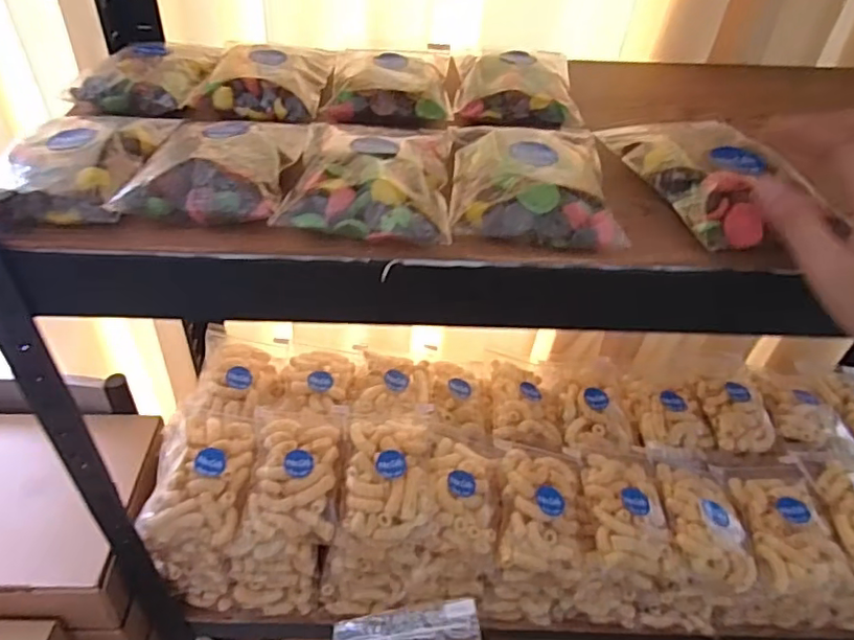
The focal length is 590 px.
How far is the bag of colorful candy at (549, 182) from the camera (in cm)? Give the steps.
Edge pixels: (449, 218), (625, 235)
Actual span ≈ 10.4 cm
Span in the image = √((625 - 449)² + (235 - 218)²) = 177 px
Depth = focal length · actual span / span in the image = 590 · 10.4 / 177 = 34.7 cm
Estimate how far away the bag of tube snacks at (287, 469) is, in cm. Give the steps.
Edge pixels: (293, 411), (293, 538)
Actual span ≈ 12.6 cm
Span in the image = 538 - 411 = 127 px
Depth = focal length · actual span / span in the image = 590 · 12.6 / 127 = 58.5 cm
